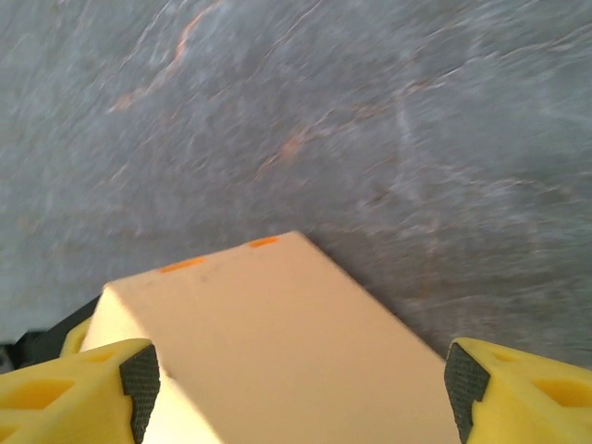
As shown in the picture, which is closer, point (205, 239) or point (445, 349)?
point (445, 349)

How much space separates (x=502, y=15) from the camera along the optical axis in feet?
0.452

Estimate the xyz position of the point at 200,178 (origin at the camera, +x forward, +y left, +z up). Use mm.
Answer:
(239, 66, 26)

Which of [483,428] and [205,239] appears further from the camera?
[205,239]

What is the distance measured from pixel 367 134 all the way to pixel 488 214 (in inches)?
2.53

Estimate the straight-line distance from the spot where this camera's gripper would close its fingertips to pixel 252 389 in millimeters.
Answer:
21

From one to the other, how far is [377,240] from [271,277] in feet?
0.187

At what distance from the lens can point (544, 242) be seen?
13.7 centimetres

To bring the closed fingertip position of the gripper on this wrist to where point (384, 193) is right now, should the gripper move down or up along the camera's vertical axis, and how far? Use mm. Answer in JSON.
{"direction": "up", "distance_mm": 47}

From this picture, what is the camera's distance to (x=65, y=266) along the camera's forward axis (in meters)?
0.361

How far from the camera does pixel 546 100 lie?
0.434 ft

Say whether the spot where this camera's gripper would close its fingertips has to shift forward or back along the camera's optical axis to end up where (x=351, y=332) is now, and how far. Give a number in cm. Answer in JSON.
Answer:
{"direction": "forward", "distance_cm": 4.9}

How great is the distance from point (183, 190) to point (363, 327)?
0.160 meters

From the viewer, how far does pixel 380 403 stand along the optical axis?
4.67 inches

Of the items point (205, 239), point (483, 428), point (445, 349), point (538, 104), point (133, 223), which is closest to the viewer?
point (483, 428)

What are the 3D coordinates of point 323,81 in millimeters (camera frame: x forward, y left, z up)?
(183, -12, 69)

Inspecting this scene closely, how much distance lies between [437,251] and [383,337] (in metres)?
0.044

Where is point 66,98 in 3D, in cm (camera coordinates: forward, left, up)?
(33.0, 21.5, 11.1)

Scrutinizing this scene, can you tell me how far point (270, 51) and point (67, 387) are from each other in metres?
0.183

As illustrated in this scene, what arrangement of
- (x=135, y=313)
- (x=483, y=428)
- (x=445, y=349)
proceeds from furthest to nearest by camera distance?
(x=445, y=349)
(x=135, y=313)
(x=483, y=428)

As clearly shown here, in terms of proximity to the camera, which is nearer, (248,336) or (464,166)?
(248,336)

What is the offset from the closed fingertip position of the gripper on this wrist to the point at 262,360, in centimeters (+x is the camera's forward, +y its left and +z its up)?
(1.9, 1.2, -0.9)

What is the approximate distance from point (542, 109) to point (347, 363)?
0.386ft

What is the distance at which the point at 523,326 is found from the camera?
0.143 metres

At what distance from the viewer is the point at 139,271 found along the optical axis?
0.288 meters

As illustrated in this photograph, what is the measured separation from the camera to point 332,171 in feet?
0.604

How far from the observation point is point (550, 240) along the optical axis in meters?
0.135
